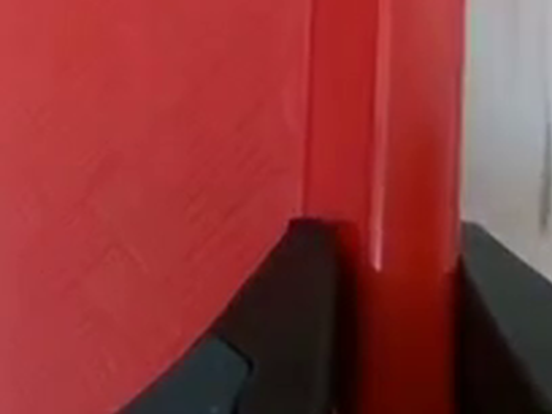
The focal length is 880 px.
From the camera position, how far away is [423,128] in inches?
3.49

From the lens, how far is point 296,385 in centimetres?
6.7

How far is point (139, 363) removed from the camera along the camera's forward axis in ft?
0.417

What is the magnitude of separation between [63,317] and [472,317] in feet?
0.219

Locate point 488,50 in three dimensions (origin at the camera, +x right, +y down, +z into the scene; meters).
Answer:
(0.032, -0.023, 0.128)

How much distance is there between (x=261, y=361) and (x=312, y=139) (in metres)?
0.052

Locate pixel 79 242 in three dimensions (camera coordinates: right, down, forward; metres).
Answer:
(-0.028, 0.005, 0.126)

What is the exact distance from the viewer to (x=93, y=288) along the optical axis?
12.7 cm

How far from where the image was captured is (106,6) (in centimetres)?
12.4

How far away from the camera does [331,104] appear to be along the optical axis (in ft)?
0.363

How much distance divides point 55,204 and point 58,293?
0.013 metres

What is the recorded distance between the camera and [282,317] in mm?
79

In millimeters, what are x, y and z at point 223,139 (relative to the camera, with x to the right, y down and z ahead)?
(-7, -10, 124)

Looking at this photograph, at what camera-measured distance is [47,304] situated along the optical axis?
127 mm

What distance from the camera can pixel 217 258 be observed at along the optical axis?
0.410 ft

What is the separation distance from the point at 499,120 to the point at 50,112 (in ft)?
0.216
